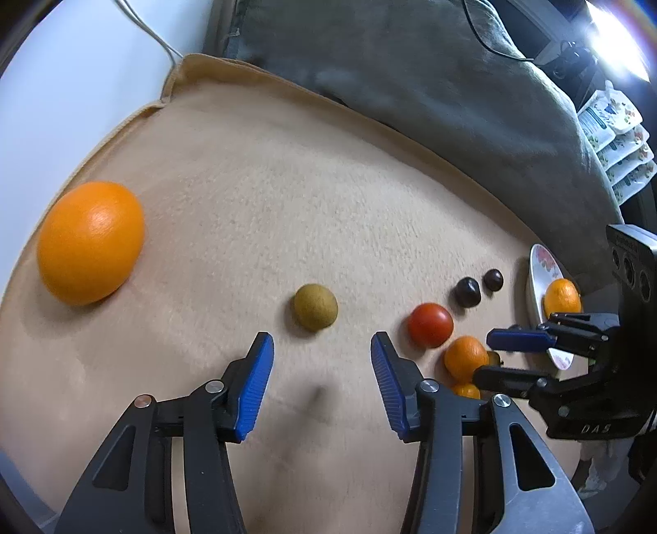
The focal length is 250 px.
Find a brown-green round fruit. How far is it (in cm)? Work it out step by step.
Pixel: (315, 307)
Endpoints: (303, 285), (324, 328)
Span in pixels = √((324 − 303)² + (328 − 285)²) = 48 px
Physical span ≈ 2.8 cm
Distance from the camera = focal length × physical span / span in pixels = 250 × 2.8 / 48 = 14.6 cm
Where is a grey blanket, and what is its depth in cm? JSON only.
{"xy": [410, 74], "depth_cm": 17.4}
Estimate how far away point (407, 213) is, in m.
0.216
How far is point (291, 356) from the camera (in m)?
0.139
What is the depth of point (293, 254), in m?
0.165
